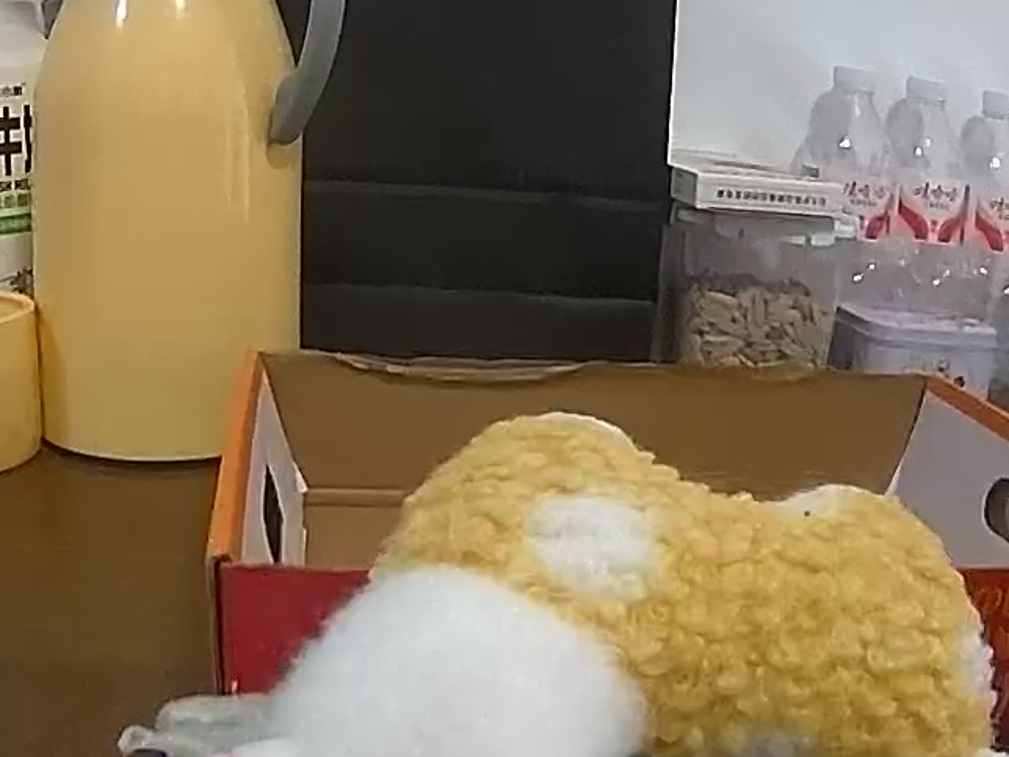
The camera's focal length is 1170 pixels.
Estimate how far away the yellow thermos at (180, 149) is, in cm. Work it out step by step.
Physical size ≈ 13.2 cm
Opposite edges: (33, 138), (301, 159)
Apparent size = √((301 - 33)² + (159 - 138)²) = 269 px
Distance from the camera = focal length × physical size / apparent size = 1170 × 13.2 / 269 = 57.4 cm
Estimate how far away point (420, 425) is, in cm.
51.9
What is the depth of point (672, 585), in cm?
15.6
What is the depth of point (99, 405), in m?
0.56
